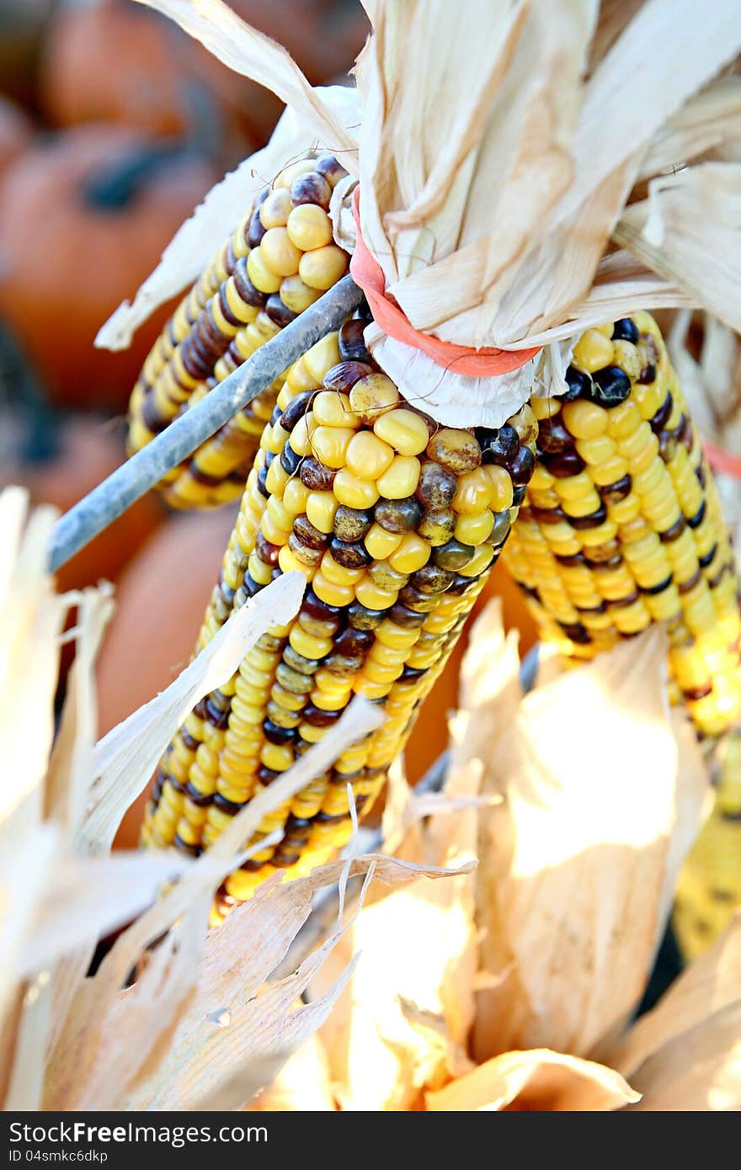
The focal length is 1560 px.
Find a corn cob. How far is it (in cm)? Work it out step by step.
Pixel: (359, 605)
Edge pixels: (222, 909), (414, 408)
Span in pixels = √((414 - 222)² + (909 - 408)²) = 537 px
Physical span ≈ 12.6 cm
Depth = focal length × physical span / span in pixels = 1560 × 12.6 / 537 = 36.6 cm
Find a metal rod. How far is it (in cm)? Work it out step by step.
Pixel: (200, 422)
Edge pixels: (50, 552), (354, 285)
Span in pixels = √((354 - 50)² + (552 - 285)²) = 405 px
Physical span ≈ 8.2 cm
Depth = focal length × physical span / span in pixels = 1560 × 8.2 / 405 = 31.6 cm
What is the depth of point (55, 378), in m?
1.12
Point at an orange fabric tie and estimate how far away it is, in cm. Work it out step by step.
Pixel: (411, 335)
Edge pixels: (350, 263), (491, 377)
Span in pixels = √((491 - 350)² + (377 - 263)²) = 181 px
Physical span ≈ 3.9 cm
Depth = focal length × physical span / span in pixels = 1560 × 3.9 / 181 = 33.6 cm
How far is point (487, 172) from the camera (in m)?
0.32
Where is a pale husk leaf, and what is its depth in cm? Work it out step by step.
Pixel: (582, 851)
Edge pixels: (543, 1044), (621, 647)
Span in pixels = √((621 - 543)² + (1044 - 647)²) = 405 px
Physical span ≈ 12.0 cm
Depth = focal length × physical span / span in pixels = 1560 × 12.0 / 405 = 46.2 cm
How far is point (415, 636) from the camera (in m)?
0.38
